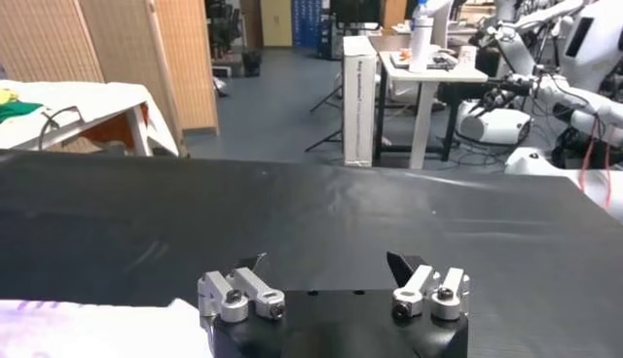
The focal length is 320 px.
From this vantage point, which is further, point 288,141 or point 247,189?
point 288,141

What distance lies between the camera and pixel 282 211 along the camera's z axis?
1.534 ft

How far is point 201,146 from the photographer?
2.656m

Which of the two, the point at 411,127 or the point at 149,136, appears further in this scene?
the point at 411,127

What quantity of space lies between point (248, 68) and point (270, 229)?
4971 millimetres

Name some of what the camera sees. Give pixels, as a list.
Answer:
- shirt (97,331)

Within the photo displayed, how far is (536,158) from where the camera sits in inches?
66.90

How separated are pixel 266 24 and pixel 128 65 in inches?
218.22

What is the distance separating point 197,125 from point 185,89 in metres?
0.316

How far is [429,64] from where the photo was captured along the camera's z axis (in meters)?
1.249

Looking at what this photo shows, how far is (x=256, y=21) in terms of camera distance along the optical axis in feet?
22.420

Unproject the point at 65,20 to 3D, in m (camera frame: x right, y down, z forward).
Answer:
(-1.536, -1.010, 1.967)

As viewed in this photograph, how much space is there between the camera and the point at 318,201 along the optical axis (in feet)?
1.599

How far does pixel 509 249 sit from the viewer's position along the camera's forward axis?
0.391 meters

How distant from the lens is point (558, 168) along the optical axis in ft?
5.379

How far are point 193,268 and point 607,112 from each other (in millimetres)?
1599

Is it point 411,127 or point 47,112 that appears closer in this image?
point 47,112

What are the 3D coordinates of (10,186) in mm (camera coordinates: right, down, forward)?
(-521, 4, 545)
